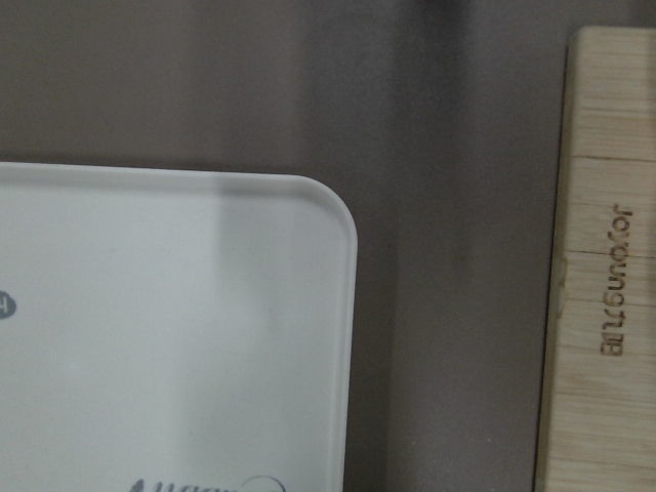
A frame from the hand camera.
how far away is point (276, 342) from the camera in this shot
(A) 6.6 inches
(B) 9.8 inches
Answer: (B)
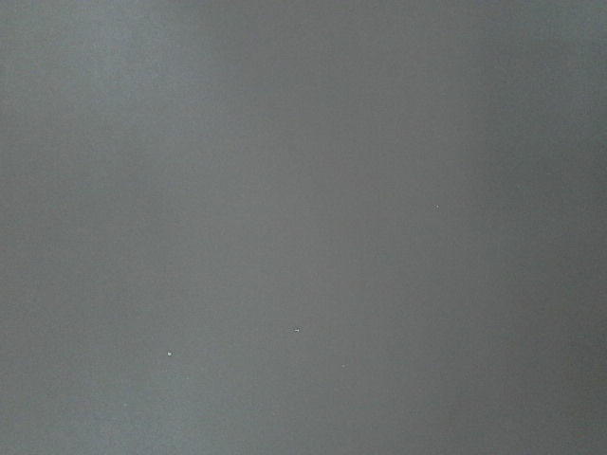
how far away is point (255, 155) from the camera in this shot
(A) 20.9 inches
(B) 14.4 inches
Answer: (B)
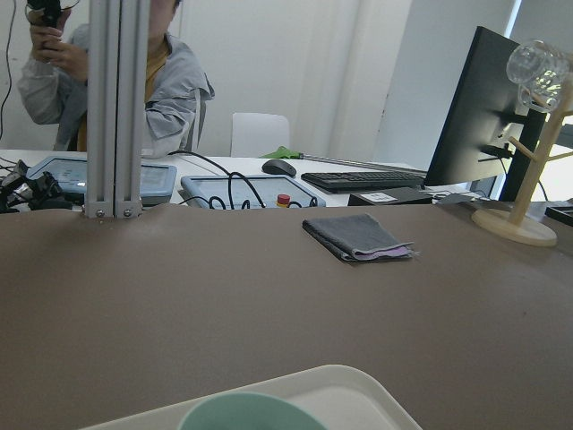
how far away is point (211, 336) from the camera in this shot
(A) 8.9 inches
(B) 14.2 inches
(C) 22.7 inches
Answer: (B)
